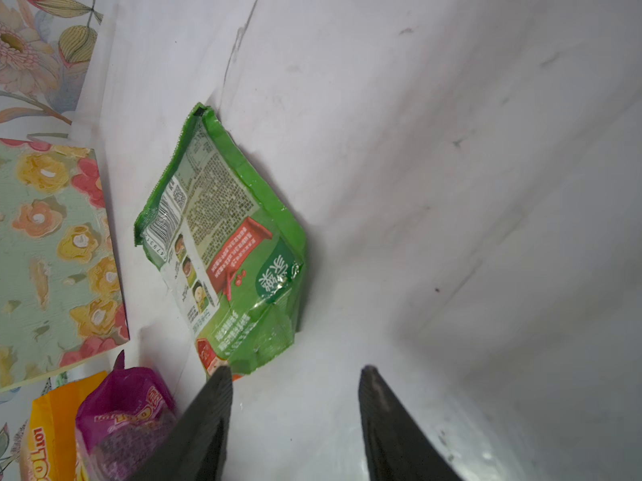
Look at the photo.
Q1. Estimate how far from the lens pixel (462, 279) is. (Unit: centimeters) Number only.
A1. 10

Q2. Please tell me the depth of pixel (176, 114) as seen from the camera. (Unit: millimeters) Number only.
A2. 197

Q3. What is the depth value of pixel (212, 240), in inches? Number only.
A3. 6

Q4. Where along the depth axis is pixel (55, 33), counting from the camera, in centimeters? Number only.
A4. 31

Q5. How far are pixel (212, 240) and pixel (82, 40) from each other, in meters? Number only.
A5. 0.41

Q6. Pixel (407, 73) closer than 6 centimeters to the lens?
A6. No.

